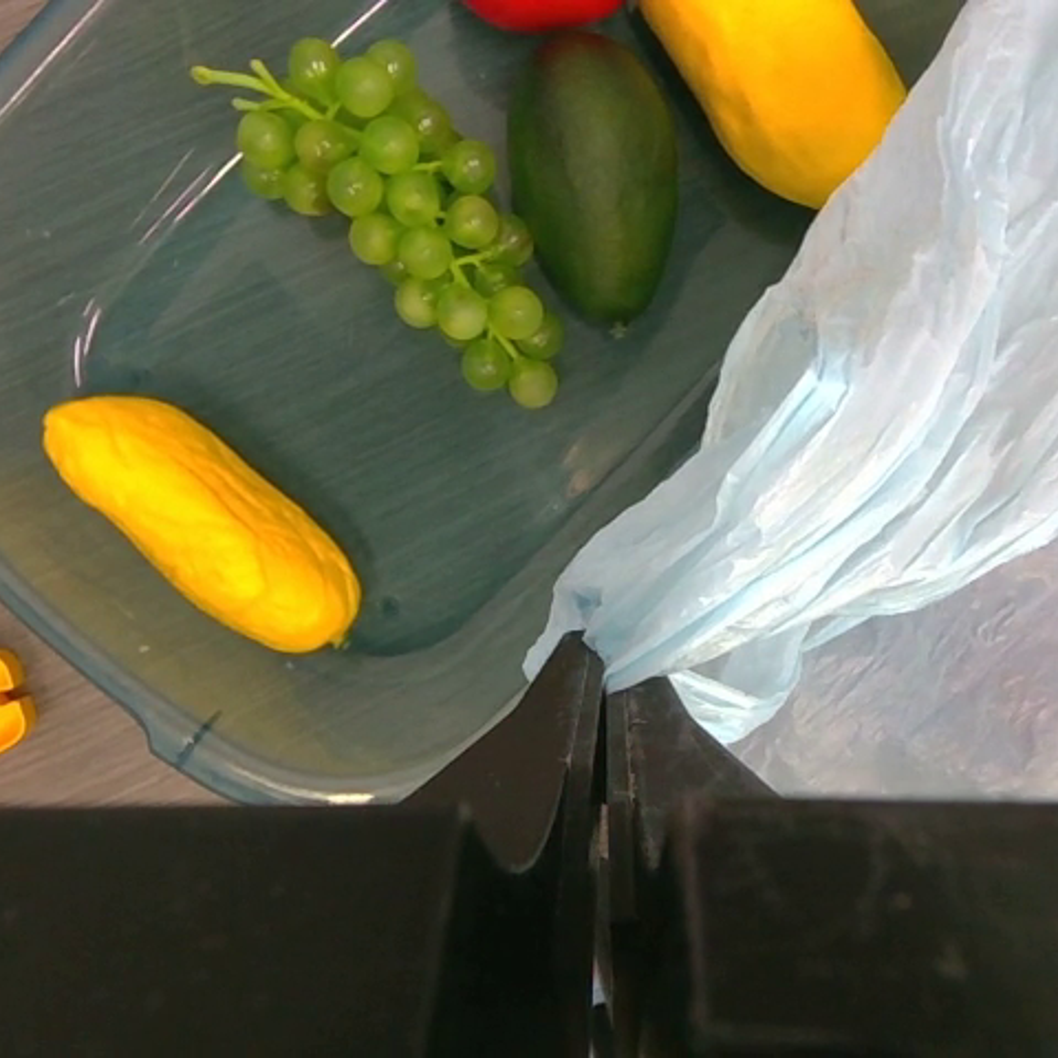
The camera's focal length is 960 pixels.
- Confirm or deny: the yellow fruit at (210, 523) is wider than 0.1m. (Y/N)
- N.
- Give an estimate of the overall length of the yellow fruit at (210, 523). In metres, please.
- Somewhere around 0.12m.
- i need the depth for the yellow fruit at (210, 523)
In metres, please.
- Looks like 0.32m.
